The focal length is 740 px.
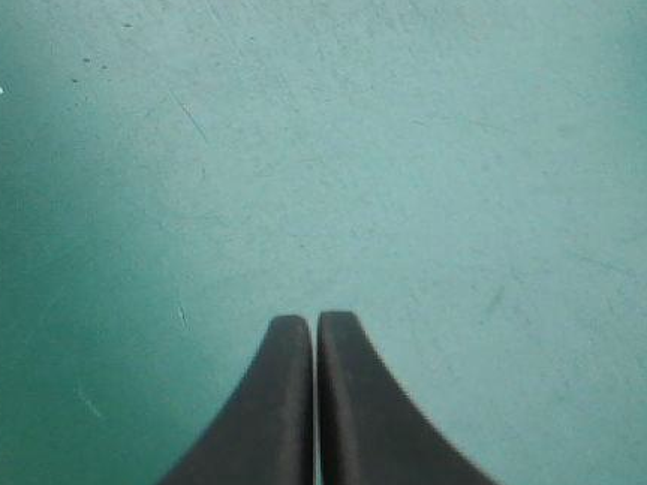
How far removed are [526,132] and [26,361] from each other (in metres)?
0.268

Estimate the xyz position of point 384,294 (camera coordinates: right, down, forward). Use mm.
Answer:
(29, 24, 356)

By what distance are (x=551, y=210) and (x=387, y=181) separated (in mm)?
82

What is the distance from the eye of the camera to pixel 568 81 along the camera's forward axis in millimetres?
394

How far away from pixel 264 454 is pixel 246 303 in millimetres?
276

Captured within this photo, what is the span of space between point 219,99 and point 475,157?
0.451 ft

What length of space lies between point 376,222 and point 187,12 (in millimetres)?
162

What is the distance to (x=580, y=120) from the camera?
0.387 m

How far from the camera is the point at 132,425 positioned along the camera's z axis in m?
0.336

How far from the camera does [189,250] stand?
361 millimetres

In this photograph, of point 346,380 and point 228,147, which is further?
point 228,147

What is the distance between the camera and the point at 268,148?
37.9 centimetres

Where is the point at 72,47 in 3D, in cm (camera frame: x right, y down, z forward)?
(-13.8, -10.7, 39.7)

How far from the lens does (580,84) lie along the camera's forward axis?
0.394 metres

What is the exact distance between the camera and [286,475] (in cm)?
7.6

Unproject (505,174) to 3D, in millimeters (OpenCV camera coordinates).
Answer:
(92, -35, 377)

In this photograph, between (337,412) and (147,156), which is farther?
(147,156)

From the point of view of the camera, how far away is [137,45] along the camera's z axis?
0.398 metres

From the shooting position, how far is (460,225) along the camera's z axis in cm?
36.8

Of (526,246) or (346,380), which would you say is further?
(526,246)

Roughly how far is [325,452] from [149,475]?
24.6 cm
